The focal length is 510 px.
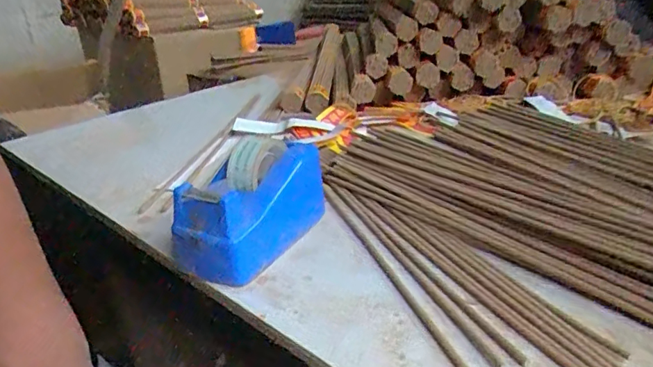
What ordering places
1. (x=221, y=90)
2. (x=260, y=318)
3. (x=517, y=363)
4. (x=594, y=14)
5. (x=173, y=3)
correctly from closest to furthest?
(x=517, y=363) → (x=260, y=318) → (x=594, y=14) → (x=221, y=90) → (x=173, y=3)

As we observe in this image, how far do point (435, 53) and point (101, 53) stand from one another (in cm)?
101.8

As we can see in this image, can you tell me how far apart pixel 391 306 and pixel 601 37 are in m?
0.458

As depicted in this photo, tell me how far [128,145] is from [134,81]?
577 millimetres

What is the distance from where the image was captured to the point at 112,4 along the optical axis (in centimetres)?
121.1

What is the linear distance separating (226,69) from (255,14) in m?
0.395

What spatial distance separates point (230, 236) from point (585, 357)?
0.580 ft

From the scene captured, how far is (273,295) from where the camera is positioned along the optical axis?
0.272 meters

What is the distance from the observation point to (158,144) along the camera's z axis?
74.2cm

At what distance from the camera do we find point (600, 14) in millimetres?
522

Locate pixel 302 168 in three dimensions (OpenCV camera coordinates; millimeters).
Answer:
(-15, -9, 318)

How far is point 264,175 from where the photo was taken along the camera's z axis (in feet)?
1.000

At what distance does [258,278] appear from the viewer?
11.13 inches

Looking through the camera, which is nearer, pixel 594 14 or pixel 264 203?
pixel 264 203

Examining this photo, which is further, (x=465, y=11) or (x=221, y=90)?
(x=221, y=90)

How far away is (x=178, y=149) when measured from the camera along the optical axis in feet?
2.418

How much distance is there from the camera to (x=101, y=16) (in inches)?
48.82

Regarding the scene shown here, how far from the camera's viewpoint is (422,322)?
244 millimetres

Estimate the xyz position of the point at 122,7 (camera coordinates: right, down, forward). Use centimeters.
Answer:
(-48.3, -41.5, 119.6)

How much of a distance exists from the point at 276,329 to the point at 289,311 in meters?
0.015

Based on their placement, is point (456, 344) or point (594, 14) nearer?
point (456, 344)

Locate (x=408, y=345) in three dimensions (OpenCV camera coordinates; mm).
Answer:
(37, 74, 230)

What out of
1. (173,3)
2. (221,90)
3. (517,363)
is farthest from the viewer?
(173,3)
